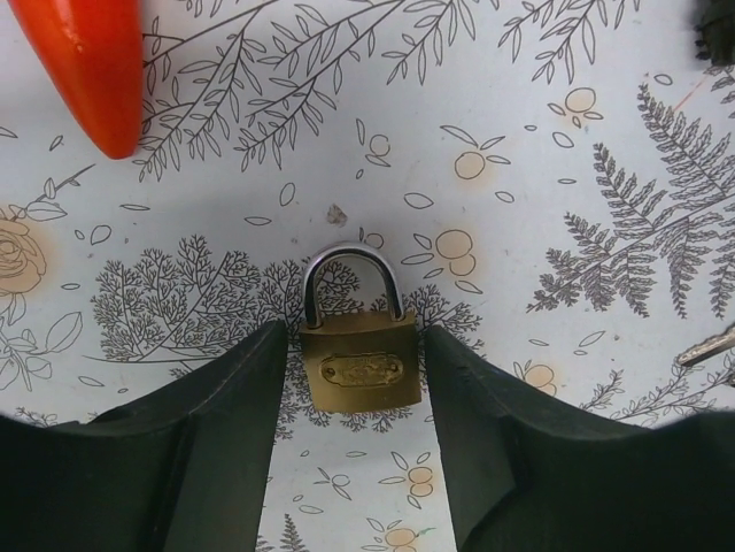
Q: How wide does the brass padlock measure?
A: Around 36 mm
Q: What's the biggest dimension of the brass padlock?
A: Around 55 mm
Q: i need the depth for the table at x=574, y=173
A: Around 130 mm
